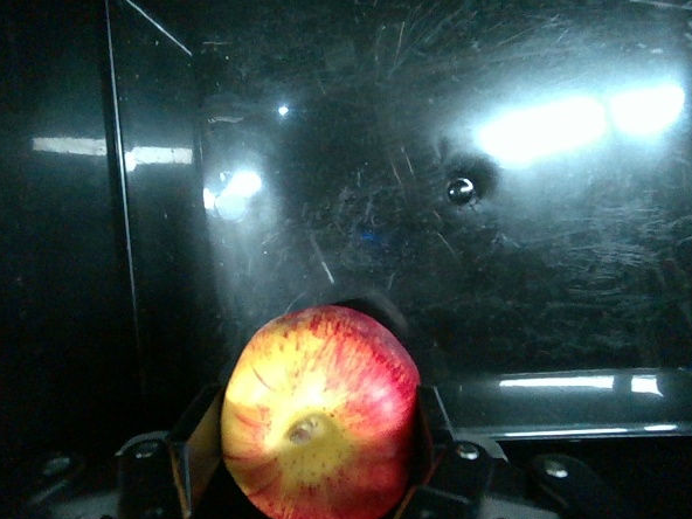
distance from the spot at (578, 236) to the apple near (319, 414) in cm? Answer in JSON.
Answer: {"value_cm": 12.9}
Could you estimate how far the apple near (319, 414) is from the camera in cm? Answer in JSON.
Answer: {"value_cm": 13.5}
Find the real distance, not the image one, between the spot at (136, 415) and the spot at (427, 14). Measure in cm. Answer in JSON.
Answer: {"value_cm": 21.1}
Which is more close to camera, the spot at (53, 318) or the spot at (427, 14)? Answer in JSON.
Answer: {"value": "spot at (53, 318)"}
